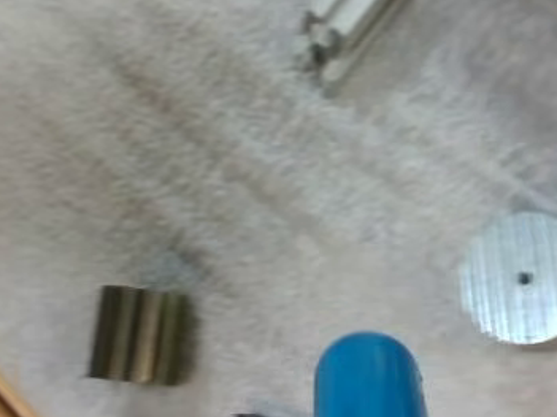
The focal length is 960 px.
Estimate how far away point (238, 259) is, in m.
0.438
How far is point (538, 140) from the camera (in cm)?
39.2
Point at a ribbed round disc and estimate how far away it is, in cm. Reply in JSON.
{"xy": [529, 273], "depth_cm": 35.6}
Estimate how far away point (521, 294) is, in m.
0.355
